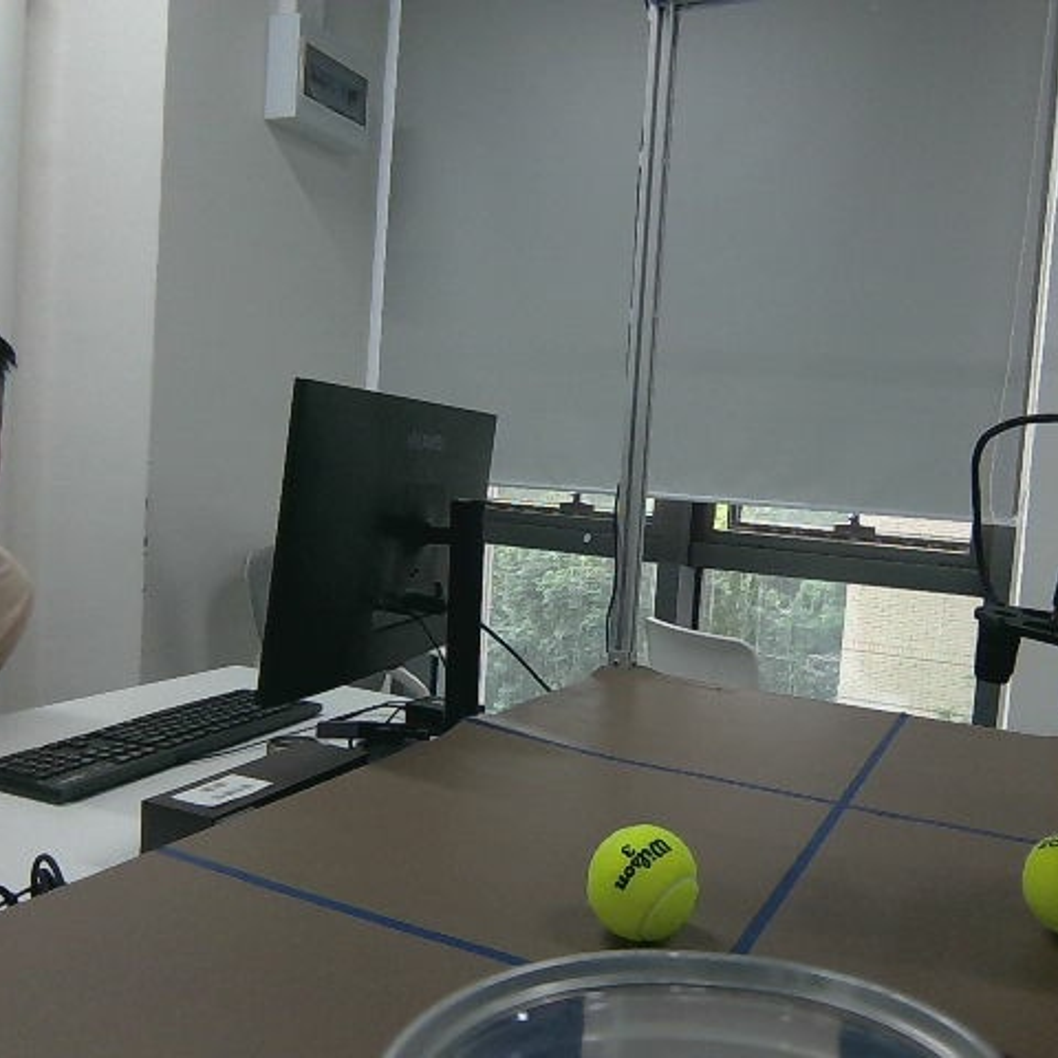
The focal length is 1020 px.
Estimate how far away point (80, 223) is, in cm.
219.7
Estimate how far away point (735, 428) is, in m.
2.55
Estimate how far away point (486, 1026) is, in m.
0.52
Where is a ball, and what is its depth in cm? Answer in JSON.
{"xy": [644, 891], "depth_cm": 60.6}
